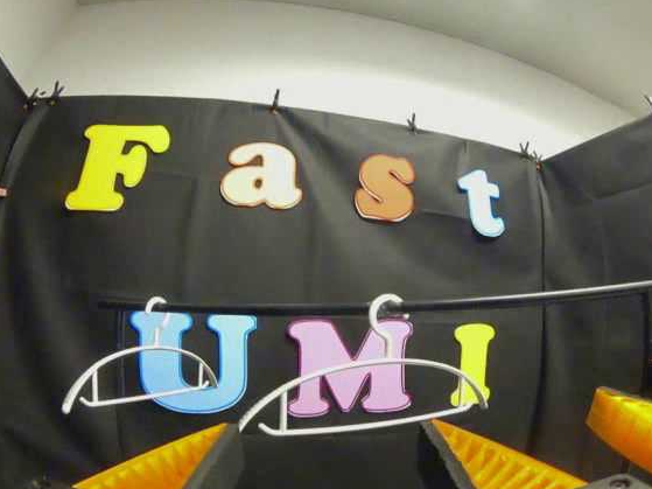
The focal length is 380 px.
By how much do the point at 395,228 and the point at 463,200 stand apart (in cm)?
26.7

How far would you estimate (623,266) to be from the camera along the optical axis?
2.533ft

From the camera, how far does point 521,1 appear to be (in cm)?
149.6

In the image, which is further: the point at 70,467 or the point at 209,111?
the point at 209,111

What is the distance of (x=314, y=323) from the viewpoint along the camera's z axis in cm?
92.1

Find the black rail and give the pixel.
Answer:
(517, 299)

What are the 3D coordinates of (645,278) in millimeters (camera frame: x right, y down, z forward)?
(846, 95, 715)

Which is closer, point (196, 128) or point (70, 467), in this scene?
point (70, 467)

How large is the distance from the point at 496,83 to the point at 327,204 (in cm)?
145.0

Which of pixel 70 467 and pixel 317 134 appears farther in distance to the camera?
pixel 317 134

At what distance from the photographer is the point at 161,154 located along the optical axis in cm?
97.3

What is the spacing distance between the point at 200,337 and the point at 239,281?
0.190m

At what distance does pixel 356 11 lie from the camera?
186.0 centimetres

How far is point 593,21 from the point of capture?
1400mm

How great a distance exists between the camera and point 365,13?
1.873 m

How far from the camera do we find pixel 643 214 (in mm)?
780

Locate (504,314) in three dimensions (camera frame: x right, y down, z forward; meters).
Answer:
(0.557, 0.245, 1.049)

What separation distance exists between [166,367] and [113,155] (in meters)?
0.684
